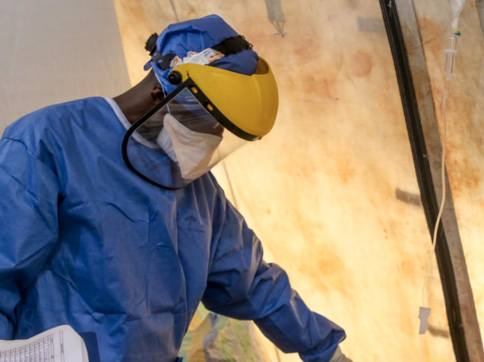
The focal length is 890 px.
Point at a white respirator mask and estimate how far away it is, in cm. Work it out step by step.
Location: (188, 147)
Endpoints: (163, 126), (210, 168)
Apparent size = √((210 - 163)² + (168 - 126)²) = 63 px
Actual size ≈ 12.8 cm
Depth = focal length × actual size / apparent size = 890 × 12.8 / 63 = 180.8 cm
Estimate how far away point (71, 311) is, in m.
1.806
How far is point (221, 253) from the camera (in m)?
2.036
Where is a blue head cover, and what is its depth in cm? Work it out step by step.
Location: (199, 43)
Endpoints: (156, 43), (257, 54)
Apparent size = √((257 - 156)² + (54 - 43)²) = 102 px
Actual size ≈ 20.1 cm
Depth = focal length × actual size / apparent size = 890 × 20.1 / 102 = 175.4 cm
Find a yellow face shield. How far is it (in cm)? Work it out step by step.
Location: (210, 117)
Endpoints: (131, 168), (272, 76)
Apparent size = √((272 - 131)² + (168 - 76)²) = 168 px
Actual size ≈ 33.5 cm
Depth = focal length × actual size / apparent size = 890 × 33.5 / 168 = 177.5 cm
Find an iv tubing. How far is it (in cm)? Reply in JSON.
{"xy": [438, 217], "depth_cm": 200.3}
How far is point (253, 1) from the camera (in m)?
2.337
